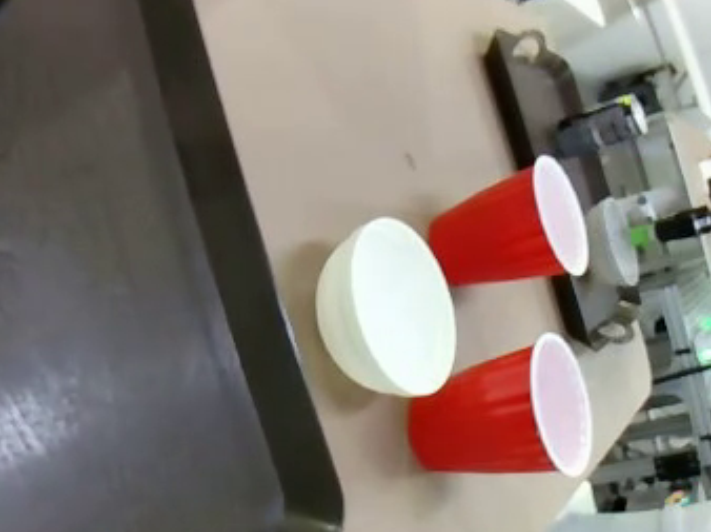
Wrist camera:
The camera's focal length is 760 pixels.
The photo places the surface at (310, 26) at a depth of 0.556 meters.
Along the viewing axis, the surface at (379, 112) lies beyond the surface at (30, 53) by 0.272 meters.
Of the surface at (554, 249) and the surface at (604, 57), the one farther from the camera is the surface at (604, 57).
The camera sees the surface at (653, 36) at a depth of 3.605 meters.
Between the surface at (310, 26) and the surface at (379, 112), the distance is 0.094 meters.
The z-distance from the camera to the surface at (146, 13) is 0.411 meters.
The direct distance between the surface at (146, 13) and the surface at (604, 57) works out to 3.757 meters.
